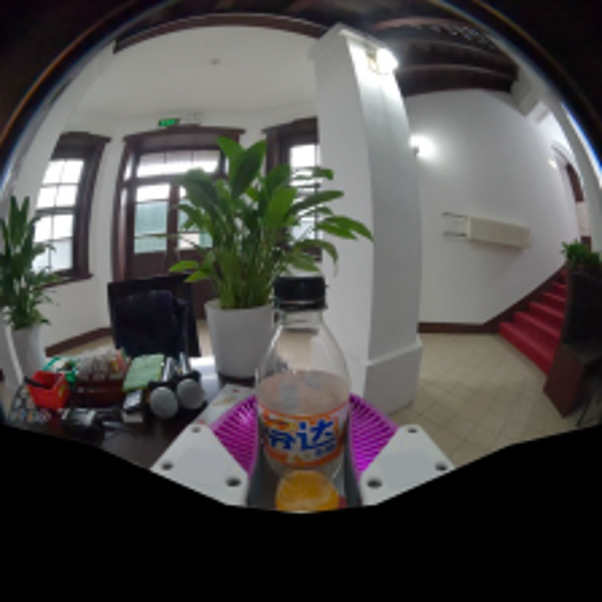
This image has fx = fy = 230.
### Can you tell how far the large potted plant at 248,256 is from the camera?
51.5 cm

### Can you tell how far the white pillar at 358,202 is from the camera?
107.0 cm

### Can you tell how far the surface at 138,253 is from the camera?
297.0 cm

